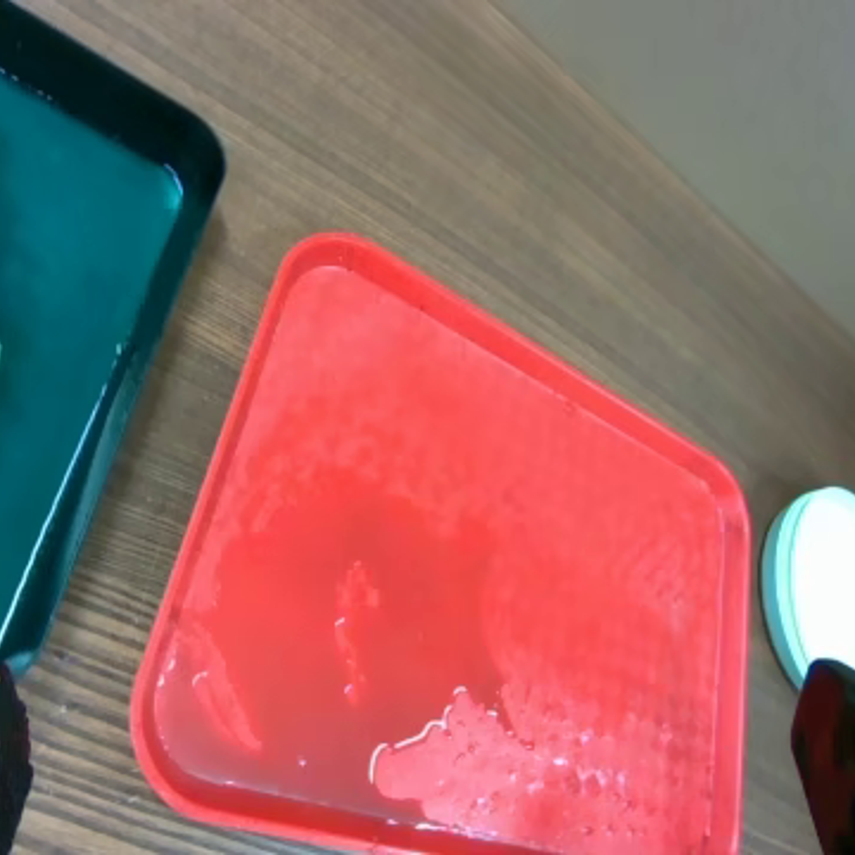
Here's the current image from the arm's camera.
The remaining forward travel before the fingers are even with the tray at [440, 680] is 23.9 centimeters.
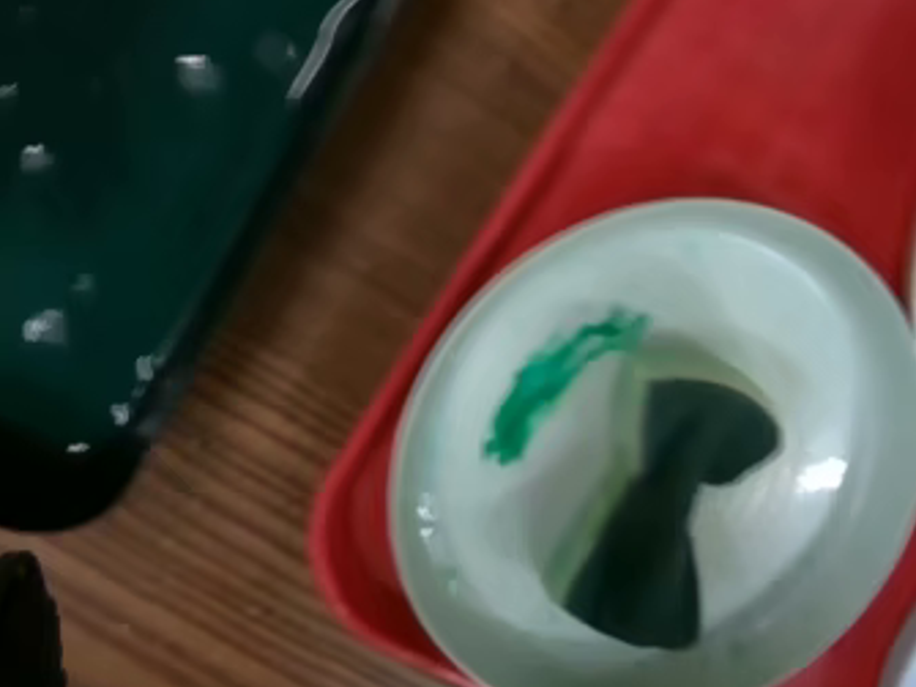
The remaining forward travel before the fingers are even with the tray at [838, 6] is 22.4 centimeters.
